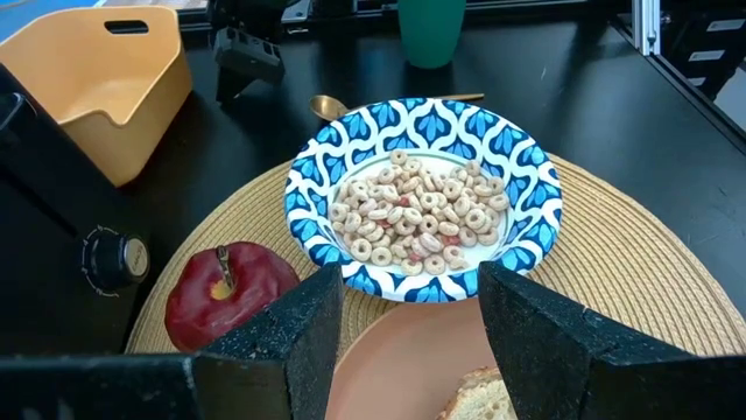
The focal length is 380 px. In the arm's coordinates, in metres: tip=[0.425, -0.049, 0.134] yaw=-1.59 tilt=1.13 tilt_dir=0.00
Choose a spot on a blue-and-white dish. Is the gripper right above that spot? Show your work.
Blue-and-white dish: pixel (526, 175)
Going straight down, the gripper lands at: (408, 417)
Offset right in the image ≈ 0.091 m
Offset up in the image ≈ 0.142 m
Image right, in the arm's axes = (cos(yaw), sin(yaw)) = (cos(-1.59), sin(-1.59)) = (-0.019, -1.000)
Image up, in the arm's axes = (-sin(yaw), cos(yaw)) = (1.000, -0.019)
Move = offset right × image right + offset up × image up = 0.091 × (-0.019, -1.000) + 0.142 × (1.000, -0.019) = (0.140, -0.094) m
Goal = tip + move = (0.425, -0.049) + (0.140, -0.094) = (0.565, -0.143) m
Distance to move = √(0.140² + (-0.094)²) = 0.169 m
Lined up (within 0.02 m)? 0.169 ≥ 0.02, so no
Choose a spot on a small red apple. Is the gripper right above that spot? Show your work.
Small red apple: pixel (227, 286)
Going straight down, the gripper lands at: (408, 417)
Offset right in the image ≈ -0.081 m
Offset up in the image ≈ 0.034 m
Image right, in the arm's axes = (cos(yaw), sin(yaw)) = (cos(-1.59), sin(-1.59)) = (-0.019, -1.000)
Image up, in the arm's axes = (-sin(yaw), cos(yaw)) = (1.000, -0.019)
Move = offset right × image right + offset up × image up = -0.081 × (-0.019, -1.000) + 0.034 × (1.000, -0.019) = (0.036, 0.080) m
Goal = tip + move = (0.425, -0.049) + (0.036, 0.080) = (0.461, 0.031) m
Distance to move = √(0.036² + 0.080²) = 0.088 m
Lined up (within 0.02 m)? 0.088 ≥ 0.02, so no
